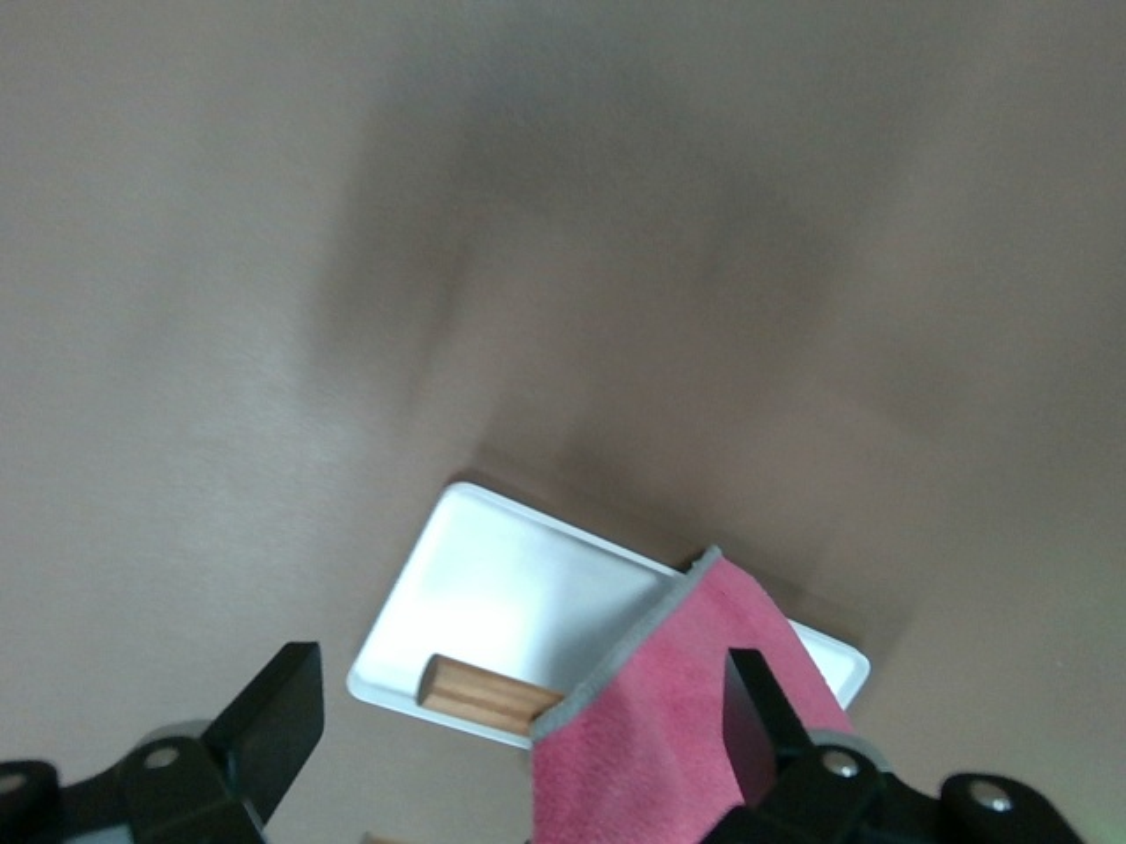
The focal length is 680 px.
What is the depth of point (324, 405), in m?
0.257
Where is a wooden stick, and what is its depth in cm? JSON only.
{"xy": [470, 693], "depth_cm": 28.8}
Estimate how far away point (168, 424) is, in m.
0.247
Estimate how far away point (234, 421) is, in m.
0.252
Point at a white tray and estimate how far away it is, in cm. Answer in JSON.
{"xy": [505, 589], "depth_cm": 29.1}
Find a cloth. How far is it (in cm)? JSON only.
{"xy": [630, 765], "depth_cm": 20.3}
